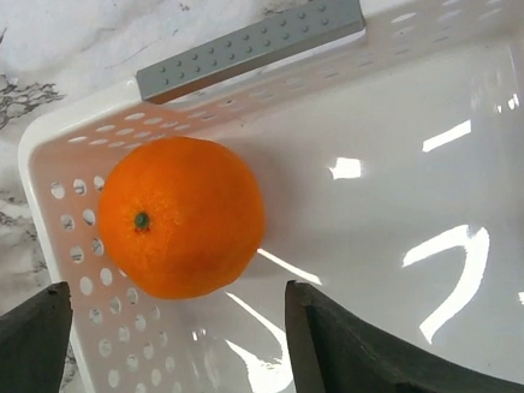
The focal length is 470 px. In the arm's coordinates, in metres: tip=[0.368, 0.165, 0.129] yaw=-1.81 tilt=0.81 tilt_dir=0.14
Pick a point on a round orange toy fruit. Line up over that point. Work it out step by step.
Round orange toy fruit: pixel (179, 206)
Where the gripper would land: (229, 264)
Gap right in the picture ≈ -0.016 m
Gap up in the picture ≈ 0.026 m
Picture right, in the arm's axes = (cos(yaw), sin(yaw)) = (cos(-1.81), sin(-1.81)) = (-0.237, -0.972)
Picture up, in the arm's axes = (-sin(yaw), cos(yaw)) = (0.972, -0.237)
Move = gap right × picture right + gap up × picture up = -0.016 × (-0.237, -0.972) + 0.026 × (0.972, -0.237) = (0.029, 0.009) m
Target = tip + move = (0.368, 0.165) + (0.029, 0.009) = (0.397, 0.174) m
Length of the move = √(0.029² + 0.009²) = 0.030 m
Lined up already (within 0.02 m)? 0.030 ≥ 0.02, so no
